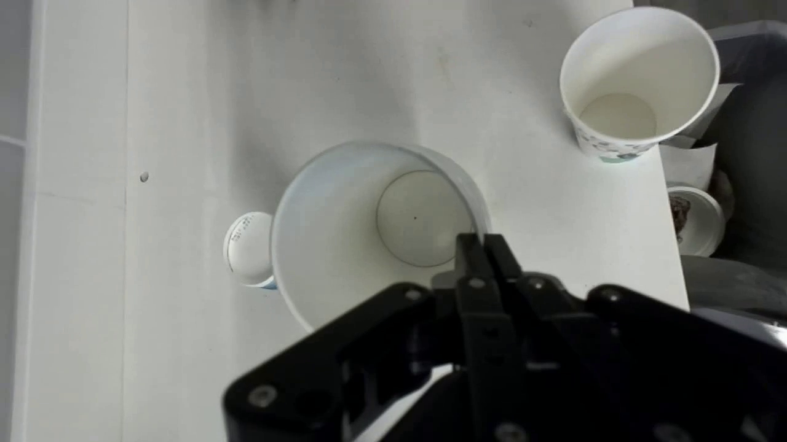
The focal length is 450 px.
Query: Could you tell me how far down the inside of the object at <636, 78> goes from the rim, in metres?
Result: 0.108 metres
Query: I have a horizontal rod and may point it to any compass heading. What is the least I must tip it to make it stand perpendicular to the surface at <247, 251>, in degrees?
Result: 86°
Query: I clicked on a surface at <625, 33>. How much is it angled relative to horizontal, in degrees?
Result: 84°
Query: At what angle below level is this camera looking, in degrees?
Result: 69°
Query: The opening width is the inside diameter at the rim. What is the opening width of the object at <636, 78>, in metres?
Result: 0.080 metres
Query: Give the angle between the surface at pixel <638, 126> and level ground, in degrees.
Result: 2°
